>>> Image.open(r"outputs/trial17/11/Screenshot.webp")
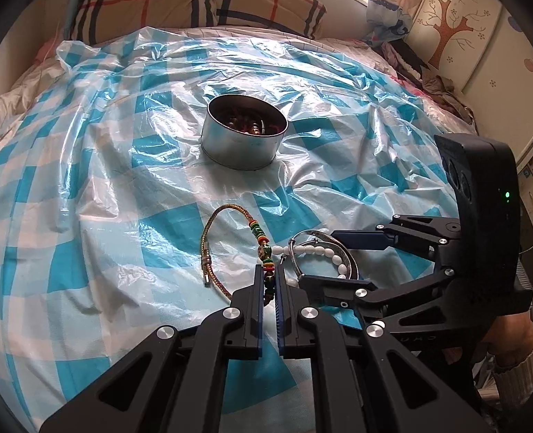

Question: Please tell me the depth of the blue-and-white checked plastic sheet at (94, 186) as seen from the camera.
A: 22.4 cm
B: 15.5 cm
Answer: B

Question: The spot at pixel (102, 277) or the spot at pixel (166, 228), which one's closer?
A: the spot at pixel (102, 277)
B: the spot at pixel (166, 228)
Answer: A

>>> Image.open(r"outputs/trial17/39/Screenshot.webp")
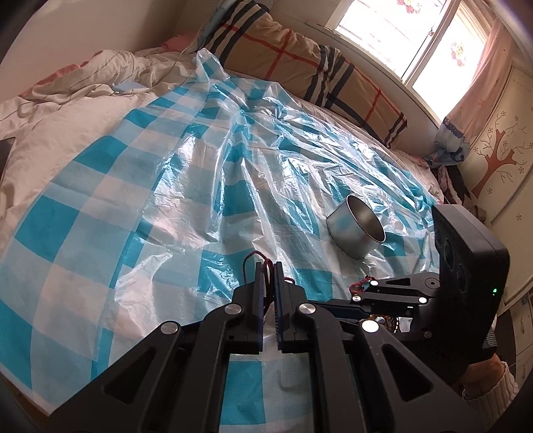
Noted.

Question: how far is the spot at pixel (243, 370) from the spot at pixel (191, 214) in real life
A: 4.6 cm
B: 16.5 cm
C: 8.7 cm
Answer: B

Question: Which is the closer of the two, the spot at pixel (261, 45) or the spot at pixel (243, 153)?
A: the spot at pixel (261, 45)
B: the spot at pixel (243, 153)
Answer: B

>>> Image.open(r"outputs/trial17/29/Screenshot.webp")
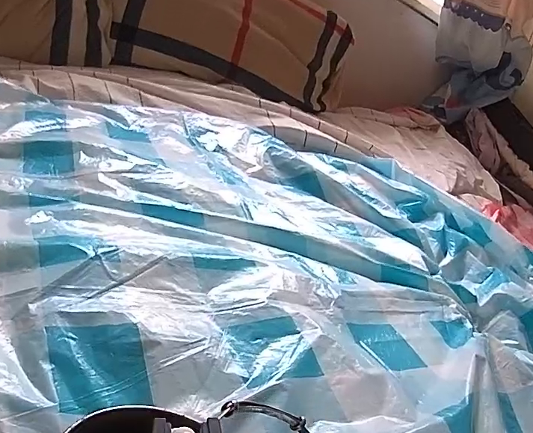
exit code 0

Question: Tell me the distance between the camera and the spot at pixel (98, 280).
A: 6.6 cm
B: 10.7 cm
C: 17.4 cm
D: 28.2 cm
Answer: D

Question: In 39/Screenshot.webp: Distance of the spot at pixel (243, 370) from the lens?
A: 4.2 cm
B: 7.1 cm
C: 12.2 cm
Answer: C

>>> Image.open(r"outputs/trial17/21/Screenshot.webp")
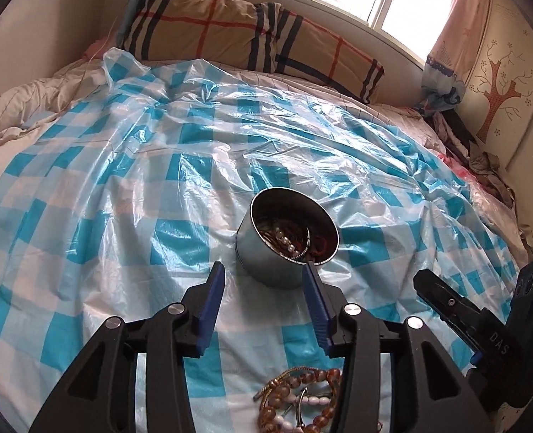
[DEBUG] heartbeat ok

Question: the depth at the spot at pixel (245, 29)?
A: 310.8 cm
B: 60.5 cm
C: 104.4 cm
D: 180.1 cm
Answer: B

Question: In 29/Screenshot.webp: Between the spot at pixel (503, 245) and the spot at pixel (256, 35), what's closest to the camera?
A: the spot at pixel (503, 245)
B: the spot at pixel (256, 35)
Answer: A

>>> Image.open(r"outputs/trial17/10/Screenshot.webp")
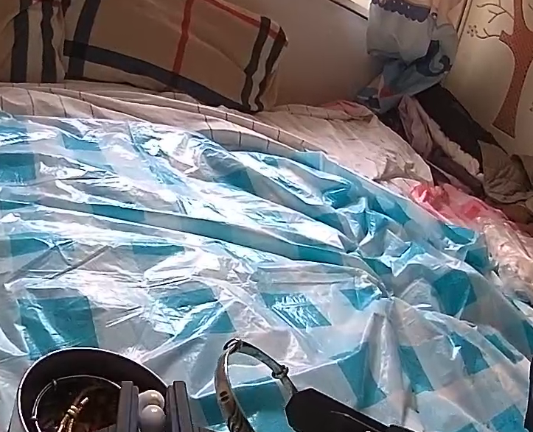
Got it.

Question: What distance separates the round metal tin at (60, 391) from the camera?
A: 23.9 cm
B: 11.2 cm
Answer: A

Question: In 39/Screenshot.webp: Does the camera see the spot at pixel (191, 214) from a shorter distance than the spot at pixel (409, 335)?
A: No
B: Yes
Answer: A

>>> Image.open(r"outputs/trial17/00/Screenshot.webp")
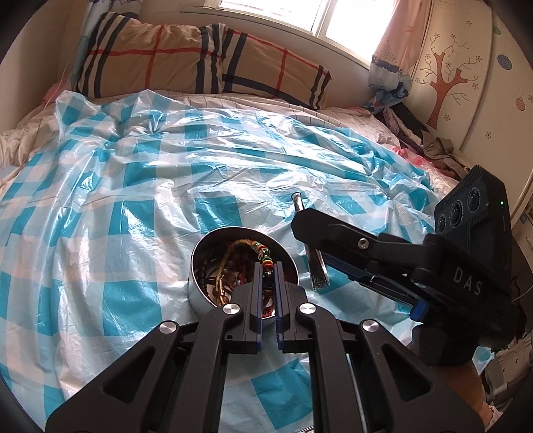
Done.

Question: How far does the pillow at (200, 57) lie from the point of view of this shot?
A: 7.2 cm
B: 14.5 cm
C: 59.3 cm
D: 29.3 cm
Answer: C

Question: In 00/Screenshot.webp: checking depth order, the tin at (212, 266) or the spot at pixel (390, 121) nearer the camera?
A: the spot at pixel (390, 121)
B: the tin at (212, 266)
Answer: B

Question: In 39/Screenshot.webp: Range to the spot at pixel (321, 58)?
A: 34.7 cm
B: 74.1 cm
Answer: B

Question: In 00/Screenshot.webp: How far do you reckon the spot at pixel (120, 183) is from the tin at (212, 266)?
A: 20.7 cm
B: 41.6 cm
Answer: A

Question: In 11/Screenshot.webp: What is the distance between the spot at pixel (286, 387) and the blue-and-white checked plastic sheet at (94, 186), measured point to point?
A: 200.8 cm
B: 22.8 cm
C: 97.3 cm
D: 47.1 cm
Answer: B

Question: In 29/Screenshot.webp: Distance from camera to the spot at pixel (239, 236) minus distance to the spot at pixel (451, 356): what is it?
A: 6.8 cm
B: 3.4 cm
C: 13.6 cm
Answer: A

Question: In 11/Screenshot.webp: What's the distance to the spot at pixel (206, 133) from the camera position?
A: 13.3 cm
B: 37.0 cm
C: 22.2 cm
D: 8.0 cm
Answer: C

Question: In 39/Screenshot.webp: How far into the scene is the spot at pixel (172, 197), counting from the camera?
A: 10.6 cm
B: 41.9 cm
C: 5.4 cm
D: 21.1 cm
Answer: D

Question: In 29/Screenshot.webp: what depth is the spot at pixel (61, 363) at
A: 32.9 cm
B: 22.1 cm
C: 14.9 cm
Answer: B

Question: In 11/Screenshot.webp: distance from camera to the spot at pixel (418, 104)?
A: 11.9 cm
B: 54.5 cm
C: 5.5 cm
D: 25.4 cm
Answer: B

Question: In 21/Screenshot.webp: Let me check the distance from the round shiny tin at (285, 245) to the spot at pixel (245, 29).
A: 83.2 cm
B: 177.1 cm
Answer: A

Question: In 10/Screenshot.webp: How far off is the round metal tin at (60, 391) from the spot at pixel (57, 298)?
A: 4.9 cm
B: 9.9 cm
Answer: B

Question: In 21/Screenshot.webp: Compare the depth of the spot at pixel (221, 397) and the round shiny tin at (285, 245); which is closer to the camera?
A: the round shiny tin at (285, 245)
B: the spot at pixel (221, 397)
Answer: B

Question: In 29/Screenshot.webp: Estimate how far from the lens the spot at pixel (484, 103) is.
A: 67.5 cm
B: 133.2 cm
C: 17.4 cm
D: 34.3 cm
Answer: B

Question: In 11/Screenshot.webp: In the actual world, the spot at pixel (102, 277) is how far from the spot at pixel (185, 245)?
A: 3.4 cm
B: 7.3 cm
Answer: B

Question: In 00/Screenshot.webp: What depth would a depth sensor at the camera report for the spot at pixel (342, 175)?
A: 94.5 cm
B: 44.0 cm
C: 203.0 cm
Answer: B

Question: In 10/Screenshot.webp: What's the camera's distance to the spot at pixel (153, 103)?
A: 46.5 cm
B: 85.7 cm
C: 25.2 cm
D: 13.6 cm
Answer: B

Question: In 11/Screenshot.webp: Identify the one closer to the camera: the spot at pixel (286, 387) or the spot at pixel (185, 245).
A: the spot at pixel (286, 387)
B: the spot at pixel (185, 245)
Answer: A

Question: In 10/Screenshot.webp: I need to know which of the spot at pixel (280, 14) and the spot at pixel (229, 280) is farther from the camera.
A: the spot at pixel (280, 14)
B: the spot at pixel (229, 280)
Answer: A

